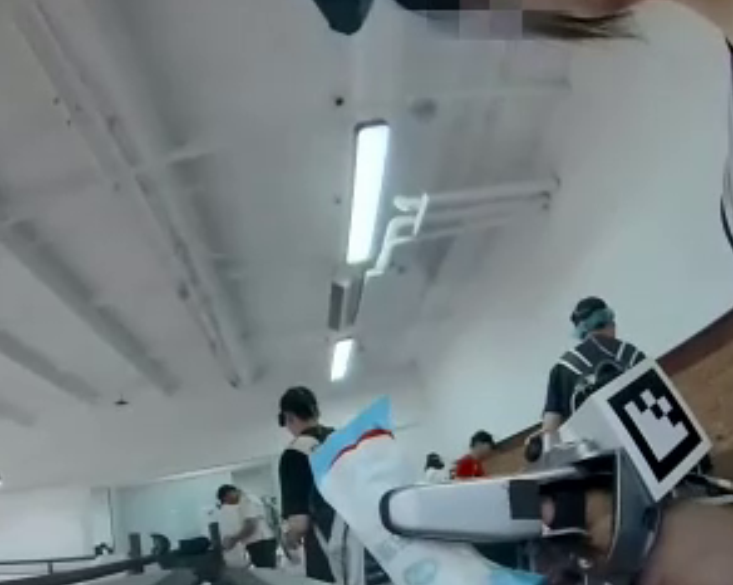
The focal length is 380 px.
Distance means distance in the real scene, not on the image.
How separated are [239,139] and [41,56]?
1351mm

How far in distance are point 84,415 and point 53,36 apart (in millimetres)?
6187

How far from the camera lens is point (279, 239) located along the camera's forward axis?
12.134 ft

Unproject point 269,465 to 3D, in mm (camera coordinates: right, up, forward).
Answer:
(-1492, -2915, 5864)

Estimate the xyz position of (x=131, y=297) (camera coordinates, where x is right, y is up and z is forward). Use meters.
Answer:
(-2.529, 0.035, 3.669)

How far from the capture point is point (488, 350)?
4694 mm

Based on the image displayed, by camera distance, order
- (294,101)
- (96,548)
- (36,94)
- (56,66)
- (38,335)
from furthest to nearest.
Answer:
(96,548), (38,335), (294,101), (36,94), (56,66)

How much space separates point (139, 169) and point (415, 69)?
1.95 meters

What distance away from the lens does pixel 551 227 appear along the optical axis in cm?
348.9

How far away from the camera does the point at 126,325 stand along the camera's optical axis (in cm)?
403.3

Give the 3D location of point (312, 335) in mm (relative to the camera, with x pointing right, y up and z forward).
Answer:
(-767, -615, 5620)

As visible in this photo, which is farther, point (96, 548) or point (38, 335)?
point (96, 548)

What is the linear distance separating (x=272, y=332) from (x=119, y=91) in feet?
12.52

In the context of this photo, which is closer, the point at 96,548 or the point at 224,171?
the point at 224,171

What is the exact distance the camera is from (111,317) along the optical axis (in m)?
3.80

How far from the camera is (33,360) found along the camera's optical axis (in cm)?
378.1

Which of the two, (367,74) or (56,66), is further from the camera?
(367,74)

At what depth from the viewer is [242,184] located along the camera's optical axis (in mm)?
2989

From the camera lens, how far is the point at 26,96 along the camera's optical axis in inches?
67.60

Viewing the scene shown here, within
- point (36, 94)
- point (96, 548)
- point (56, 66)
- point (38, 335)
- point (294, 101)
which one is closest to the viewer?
point (56, 66)

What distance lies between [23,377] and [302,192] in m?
4.90

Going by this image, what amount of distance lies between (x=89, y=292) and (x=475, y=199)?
12.303ft

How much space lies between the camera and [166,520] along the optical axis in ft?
16.42
